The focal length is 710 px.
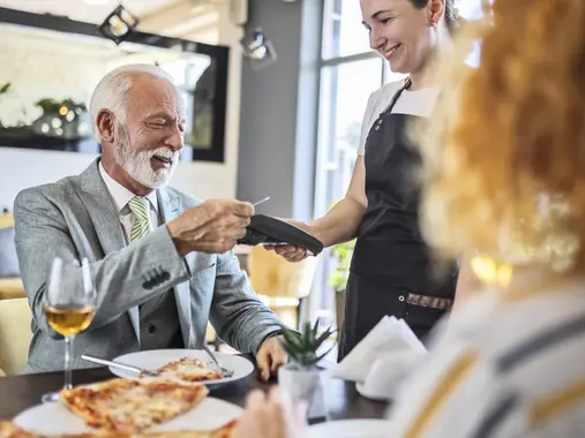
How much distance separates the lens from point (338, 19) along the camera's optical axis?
592cm

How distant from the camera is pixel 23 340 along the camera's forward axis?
192 centimetres

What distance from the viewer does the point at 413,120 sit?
2.00 metres

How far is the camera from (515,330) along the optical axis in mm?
520

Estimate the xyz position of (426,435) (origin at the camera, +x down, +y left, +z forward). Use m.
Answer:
(0.17, -0.10, 0.56)

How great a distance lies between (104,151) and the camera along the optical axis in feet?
6.77

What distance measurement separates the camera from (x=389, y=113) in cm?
209

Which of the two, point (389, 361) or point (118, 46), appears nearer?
point (389, 361)

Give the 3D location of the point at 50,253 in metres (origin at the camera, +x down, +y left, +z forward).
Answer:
(0.08, 0.56, 1.65)

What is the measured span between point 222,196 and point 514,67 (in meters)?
5.95

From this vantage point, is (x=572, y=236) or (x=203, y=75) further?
(x=203, y=75)

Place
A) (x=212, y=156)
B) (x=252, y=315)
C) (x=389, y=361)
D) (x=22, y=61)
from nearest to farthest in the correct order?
1. (x=389, y=361)
2. (x=252, y=315)
3. (x=22, y=61)
4. (x=212, y=156)

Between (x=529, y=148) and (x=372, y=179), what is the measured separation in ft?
4.92

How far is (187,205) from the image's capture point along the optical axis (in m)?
2.12

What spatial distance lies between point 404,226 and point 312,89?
415 cm

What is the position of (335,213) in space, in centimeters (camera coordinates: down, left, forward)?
(-2, -13, 219)

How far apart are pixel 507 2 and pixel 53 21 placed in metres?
5.55

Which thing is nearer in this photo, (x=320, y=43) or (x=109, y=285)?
(x=109, y=285)

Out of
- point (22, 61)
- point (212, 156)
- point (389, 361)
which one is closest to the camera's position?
point (389, 361)

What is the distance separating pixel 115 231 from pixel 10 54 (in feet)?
13.6

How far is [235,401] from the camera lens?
127 centimetres

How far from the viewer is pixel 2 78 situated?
535cm

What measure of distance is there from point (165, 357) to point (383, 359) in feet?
1.64
